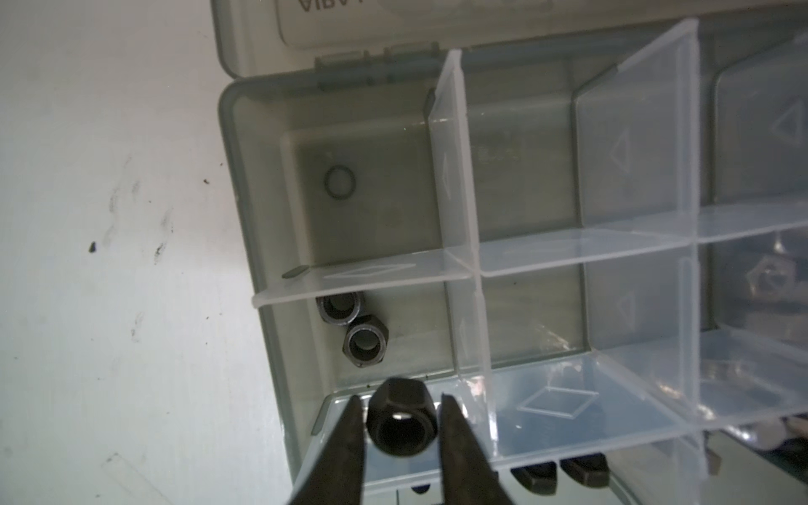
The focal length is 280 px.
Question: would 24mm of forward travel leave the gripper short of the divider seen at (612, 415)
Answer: No

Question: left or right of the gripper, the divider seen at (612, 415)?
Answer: right

